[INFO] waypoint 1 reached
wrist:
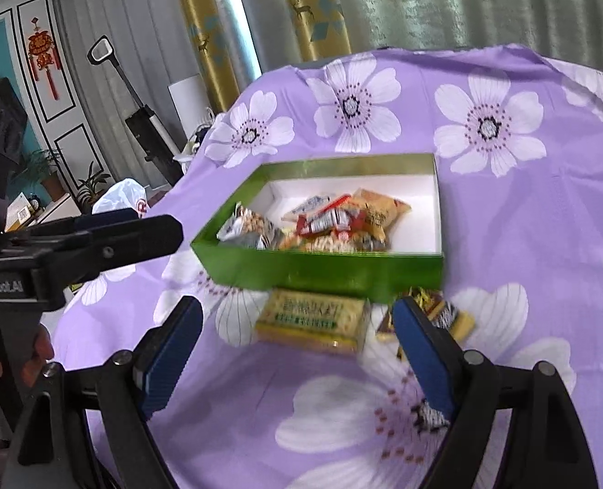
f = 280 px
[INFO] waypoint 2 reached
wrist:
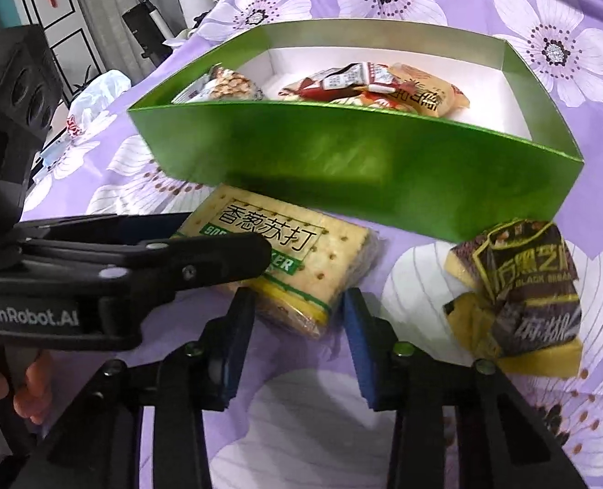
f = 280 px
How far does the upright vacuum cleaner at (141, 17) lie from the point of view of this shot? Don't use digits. Seventy-nine centimetres.
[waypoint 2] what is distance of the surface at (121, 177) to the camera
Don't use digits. Twenty-three centimetres.
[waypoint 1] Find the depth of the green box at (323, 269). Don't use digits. Twenty-six centimetres.
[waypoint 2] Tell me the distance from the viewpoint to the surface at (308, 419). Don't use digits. Ten centimetres.
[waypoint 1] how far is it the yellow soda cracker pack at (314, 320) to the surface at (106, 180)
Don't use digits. Two hundred fifty-six centimetres.
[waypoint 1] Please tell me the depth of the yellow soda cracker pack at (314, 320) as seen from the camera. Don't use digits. Twenty-six centimetres.
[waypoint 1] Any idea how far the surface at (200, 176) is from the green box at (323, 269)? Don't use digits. Forty-nine centimetres.
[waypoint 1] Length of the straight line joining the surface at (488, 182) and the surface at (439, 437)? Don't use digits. Thirty-seven centimetres.
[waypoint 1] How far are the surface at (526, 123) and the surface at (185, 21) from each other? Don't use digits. One hundred forty-four centimetres.
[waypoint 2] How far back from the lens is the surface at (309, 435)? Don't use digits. Ten centimetres.
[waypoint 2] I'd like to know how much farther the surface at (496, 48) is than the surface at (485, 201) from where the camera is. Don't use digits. Six centimetres.
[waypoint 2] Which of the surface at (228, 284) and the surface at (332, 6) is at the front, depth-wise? The surface at (228, 284).
